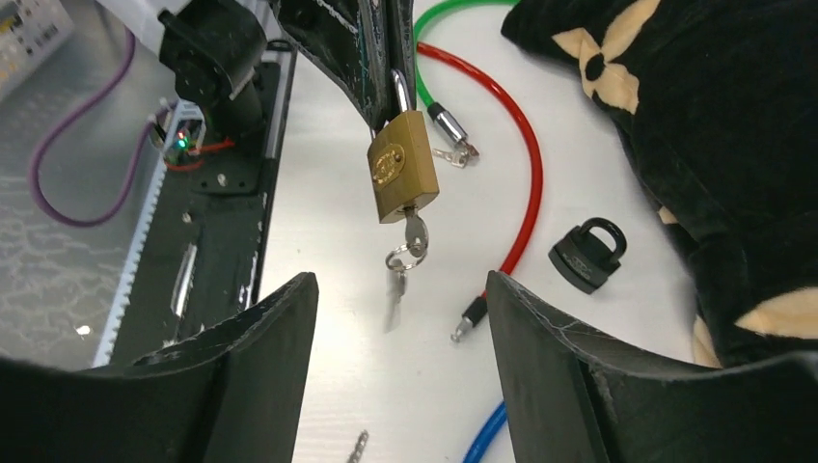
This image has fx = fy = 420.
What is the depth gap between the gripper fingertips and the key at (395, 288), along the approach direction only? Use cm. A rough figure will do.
13 cm

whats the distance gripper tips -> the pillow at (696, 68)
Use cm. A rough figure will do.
39 cm

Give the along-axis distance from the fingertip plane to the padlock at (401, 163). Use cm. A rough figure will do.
3 cm

